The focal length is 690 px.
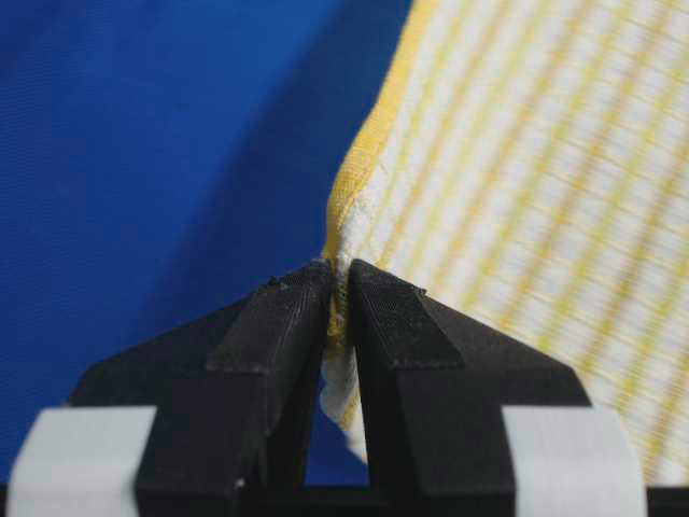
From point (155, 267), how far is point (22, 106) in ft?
0.25

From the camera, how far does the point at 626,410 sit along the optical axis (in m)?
0.18

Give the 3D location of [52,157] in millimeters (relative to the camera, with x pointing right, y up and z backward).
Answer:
(-92, 32, -227)

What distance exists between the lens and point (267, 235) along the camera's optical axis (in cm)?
21.8

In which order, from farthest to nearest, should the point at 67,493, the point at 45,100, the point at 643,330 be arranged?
the point at 45,100 → the point at 643,330 → the point at 67,493

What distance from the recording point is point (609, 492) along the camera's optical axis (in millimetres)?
63

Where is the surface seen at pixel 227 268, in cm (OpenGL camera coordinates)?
(-3.2, -0.5, -21.5)

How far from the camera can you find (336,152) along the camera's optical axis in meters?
0.22

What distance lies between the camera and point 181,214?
22.0cm

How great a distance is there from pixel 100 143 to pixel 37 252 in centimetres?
4.1

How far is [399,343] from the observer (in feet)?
0.30

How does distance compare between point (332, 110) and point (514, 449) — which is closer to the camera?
point (514, 449)

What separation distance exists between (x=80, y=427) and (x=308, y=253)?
0.15 metres

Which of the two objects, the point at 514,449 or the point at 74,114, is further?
the point at 74,114

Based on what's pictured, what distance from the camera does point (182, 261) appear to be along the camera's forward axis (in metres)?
0.22

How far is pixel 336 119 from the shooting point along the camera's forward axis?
0.748ft

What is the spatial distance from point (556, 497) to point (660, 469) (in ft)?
0.44

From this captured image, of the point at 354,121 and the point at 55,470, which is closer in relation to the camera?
the point at 55,470

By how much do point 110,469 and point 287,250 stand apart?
154mm

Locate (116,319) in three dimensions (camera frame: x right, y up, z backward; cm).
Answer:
(-6.6, -2.0, -21.2)

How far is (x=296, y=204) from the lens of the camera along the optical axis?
0.22m

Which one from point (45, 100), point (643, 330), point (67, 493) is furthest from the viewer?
point (45, 100)

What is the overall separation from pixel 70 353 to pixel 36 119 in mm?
81
